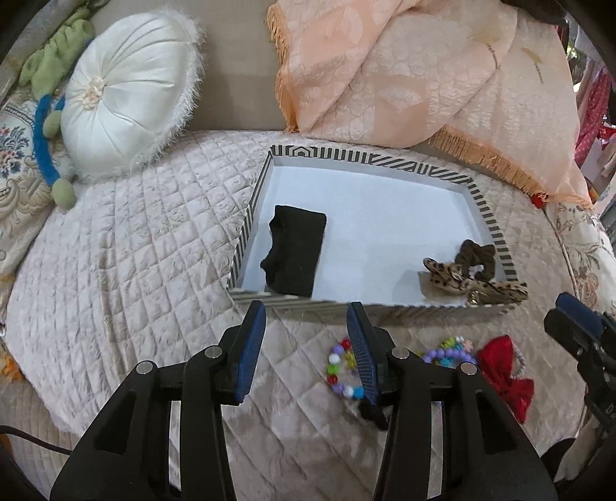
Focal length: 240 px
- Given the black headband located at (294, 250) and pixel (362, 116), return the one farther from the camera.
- Pixel (362, 116) is more distant.
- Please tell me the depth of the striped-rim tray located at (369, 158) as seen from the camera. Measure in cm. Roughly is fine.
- About 32 cm from the camera.
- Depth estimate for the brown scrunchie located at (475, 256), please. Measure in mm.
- Somewhere near 227 mm.
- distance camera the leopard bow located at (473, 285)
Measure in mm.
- It's 215 mm away.
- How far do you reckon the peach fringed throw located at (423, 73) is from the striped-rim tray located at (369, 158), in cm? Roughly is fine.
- About 20 cm, straight-line.
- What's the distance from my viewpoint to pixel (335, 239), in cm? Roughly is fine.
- I'd estimate 26 cm.
